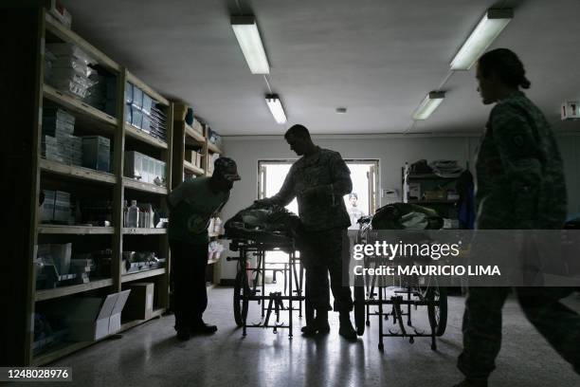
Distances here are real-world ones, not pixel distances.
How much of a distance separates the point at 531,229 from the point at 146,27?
3351 millimetres

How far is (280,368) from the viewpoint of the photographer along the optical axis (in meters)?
2.63

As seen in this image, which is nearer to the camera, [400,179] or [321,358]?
[321,358]

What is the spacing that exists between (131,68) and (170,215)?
6.62 feet

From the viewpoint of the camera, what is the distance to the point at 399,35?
376 cm

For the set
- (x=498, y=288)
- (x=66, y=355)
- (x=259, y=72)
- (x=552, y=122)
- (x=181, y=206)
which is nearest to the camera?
(x=498, y=288)

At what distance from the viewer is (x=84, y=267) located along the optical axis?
3266mm

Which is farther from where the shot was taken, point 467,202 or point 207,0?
point 467,202

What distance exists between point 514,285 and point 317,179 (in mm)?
1983

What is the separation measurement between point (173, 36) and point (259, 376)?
2.98m

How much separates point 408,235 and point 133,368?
2.08 metres

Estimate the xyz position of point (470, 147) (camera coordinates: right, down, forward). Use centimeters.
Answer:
(339, -86, 778)

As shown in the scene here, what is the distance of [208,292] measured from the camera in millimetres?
6598

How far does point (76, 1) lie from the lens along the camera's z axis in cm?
318

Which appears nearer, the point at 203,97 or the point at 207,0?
the point at 207,0

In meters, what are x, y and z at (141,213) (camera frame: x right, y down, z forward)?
(-1.54, 0.21, 4.31)

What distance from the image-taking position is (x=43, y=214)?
299cm

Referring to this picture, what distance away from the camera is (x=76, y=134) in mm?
4066

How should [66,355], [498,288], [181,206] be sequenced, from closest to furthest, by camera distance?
[498,288] → [66,355] → [181,206]

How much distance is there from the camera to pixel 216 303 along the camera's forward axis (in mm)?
5477

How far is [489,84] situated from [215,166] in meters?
2.23

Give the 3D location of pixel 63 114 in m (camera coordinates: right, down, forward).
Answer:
(-1.70, -0.59, 3.10)

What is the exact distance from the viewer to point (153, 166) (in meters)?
4.58
